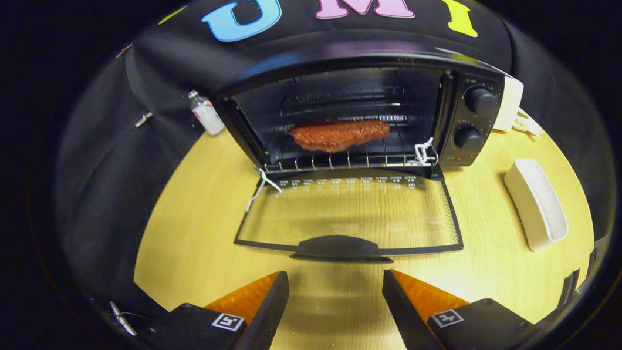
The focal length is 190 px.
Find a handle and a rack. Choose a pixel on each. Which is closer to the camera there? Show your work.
Handle: at (341, 248), depth ≈ 22.1 cm
Rack: at (350, 161), depth ≈ 25.5 cm
Compare the depths: 22.1 < 25.5
Closer: handle
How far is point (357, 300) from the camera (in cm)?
18.9
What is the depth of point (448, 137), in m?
0.19
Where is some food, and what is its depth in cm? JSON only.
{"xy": [339, 135], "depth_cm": 22.5}
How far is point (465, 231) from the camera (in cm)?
20.4
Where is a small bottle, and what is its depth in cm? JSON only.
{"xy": [206, 113], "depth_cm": 37.9}
